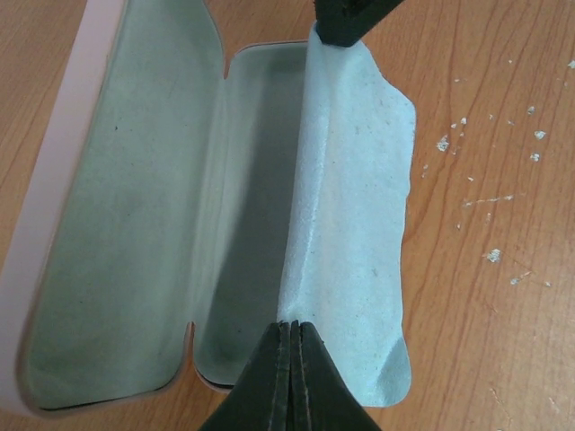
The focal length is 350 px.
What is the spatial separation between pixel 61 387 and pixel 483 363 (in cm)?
14.1

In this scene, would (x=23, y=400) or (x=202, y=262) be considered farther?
(x=202, y=262)

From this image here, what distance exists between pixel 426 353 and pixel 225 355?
80mm

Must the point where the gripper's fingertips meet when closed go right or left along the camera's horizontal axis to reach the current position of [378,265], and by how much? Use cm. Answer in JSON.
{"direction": "right", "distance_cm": 3.7}

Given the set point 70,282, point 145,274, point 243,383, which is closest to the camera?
point 243,383

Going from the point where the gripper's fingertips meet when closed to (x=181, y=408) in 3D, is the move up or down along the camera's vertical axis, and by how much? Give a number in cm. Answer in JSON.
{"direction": "down", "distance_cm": 4.3}

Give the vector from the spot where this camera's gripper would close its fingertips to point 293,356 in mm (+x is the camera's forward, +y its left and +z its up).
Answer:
(-19, -1, 5)

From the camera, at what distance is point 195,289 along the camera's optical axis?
14.7 cm

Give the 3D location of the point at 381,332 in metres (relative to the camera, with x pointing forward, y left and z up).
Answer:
(0.137, -0.038, -0.045)

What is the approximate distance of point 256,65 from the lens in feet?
0.598

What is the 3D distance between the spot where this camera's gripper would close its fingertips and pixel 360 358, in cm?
5.0

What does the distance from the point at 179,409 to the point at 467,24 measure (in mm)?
236

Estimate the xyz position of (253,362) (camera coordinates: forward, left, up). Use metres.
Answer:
(0.070, 0.006, -0.029)

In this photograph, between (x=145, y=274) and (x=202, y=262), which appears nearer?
(x=145, y=274)

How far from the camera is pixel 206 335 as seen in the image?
144 mm

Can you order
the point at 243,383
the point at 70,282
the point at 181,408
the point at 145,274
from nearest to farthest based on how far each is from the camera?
1. the point at 243,383
2. the point at 70,282
3. the point at 145,274
4. the point at 181,408

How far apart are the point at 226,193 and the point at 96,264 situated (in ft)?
0.247

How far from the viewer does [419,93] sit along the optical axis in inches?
6.99

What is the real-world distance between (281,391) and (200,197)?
4.12 inches

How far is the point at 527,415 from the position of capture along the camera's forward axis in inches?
5.00

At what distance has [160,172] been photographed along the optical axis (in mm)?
128

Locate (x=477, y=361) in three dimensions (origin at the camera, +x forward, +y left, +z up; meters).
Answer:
(0.135, -0.075, -0.056)

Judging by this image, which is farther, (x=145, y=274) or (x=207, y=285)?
(x=207, y=285)

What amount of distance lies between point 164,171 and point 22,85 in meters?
0.157

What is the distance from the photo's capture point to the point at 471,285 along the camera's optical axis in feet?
0.473

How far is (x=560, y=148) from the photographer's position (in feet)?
0.521

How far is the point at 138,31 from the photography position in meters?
0.114
